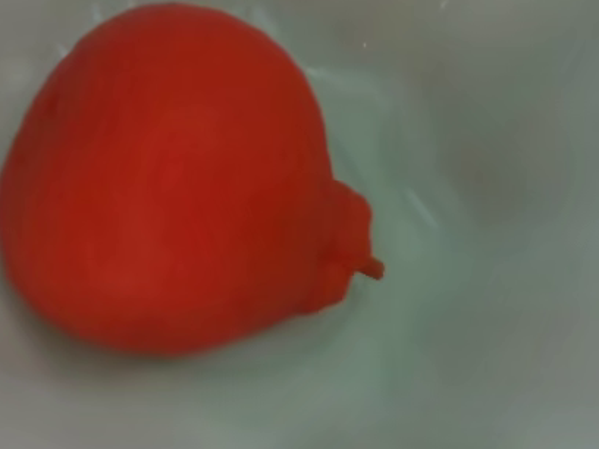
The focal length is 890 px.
depth check: the fruit plate @ (538, 385) beyond the orange @ (172, 200)?
Answer:
Yes.
Is the surface at (360, 239) at less than 47 centimetres from the camera?
Answer:
Yes.
Estimate how far from the lens the surface at (336, 135) is.
Answer:
About 26.8 centimetres.
is the surface at (150, 207) nearer to camera compared to the surface at (439, 336)
Answer:
Yes.
